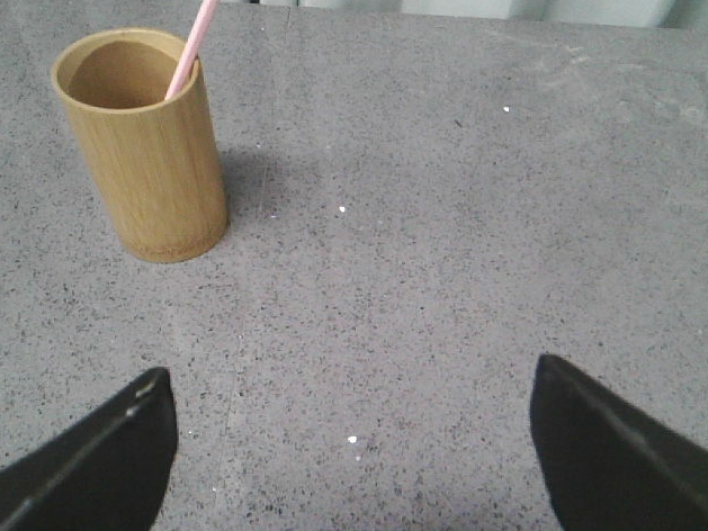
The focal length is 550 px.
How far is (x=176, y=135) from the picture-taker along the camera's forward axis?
307 millimetres

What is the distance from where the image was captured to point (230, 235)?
0.407 m

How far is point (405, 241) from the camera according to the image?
417 millimetres

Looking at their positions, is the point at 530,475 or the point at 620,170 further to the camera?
the point at 620,170

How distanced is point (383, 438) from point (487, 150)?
11.00 inches

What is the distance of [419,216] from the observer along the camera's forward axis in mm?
434

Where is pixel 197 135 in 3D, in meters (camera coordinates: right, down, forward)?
(-0.091, -0.075, 0.320)

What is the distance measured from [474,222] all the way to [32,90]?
0.405 meters

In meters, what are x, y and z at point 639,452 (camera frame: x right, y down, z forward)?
(0.040, 0.026, 0.079)

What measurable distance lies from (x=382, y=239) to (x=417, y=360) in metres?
0.103

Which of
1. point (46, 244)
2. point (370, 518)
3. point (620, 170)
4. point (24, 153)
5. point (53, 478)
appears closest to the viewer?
point (53, 478)

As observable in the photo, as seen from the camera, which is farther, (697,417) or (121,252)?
(121,252)

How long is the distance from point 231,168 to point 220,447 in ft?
0.749

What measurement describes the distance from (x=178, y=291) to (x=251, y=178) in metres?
0.119

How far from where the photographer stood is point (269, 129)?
0.484 meters

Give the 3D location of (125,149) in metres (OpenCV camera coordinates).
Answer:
(-0.124, -0.063, 0.301)

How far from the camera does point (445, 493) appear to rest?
1.012 feet

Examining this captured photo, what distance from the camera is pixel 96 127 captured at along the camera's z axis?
29.1 centimetres

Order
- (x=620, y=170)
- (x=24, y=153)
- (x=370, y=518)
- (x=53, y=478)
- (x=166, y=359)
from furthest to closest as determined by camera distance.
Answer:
(x=620, y=170) → (x=24, y=153) → (x=166, y=359) → (x=370, y=518) → (x=53, y=478)

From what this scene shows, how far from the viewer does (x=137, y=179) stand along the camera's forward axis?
32.0 centimetres

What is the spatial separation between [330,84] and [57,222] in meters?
0.272

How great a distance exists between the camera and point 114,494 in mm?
89
